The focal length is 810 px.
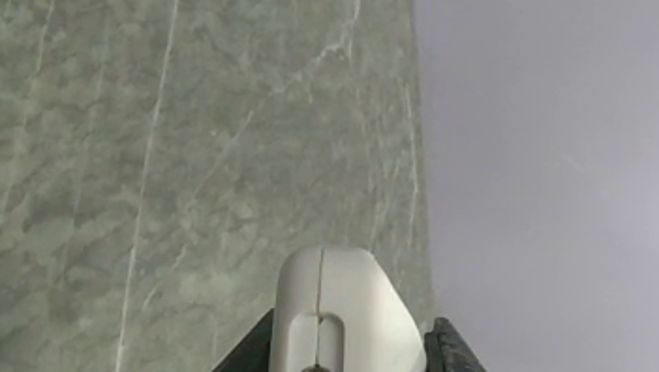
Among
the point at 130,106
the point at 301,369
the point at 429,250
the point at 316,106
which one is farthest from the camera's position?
the point at 429,250

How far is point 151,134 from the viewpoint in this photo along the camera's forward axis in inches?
15.30

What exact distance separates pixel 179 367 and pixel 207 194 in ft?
0.298

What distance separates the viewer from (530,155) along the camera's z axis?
784 mm

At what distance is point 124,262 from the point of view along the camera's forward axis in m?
0.364

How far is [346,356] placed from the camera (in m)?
0.104

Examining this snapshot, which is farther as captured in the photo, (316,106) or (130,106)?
(316,106)

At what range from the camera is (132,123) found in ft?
1.239

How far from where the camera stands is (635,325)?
0.749 m

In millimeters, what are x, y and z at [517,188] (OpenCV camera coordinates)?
(187, 3, 790)

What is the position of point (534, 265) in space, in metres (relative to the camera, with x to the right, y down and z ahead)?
(0.203, 0.079, 0.785)

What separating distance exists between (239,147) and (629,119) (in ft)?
1.446

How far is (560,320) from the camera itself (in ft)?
2.546

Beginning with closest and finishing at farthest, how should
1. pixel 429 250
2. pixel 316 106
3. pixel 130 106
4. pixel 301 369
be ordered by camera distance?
1. pixel 301 369
2. pixel 130 106
3. pixel 316 106
4. pixel 429 250

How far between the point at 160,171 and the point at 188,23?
0.083 metres

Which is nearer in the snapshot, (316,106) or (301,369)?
(301,369)

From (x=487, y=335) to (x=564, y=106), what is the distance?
0.240m

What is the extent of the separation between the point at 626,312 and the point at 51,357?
0.587 meters

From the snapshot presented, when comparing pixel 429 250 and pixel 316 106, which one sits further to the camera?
pixel 429 250

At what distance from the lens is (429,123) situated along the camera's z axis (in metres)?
0.821

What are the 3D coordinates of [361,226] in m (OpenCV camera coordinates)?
(0.026, 0.032, 0.628)

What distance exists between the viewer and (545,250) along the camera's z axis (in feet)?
2.560

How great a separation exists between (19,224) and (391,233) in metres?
0.422
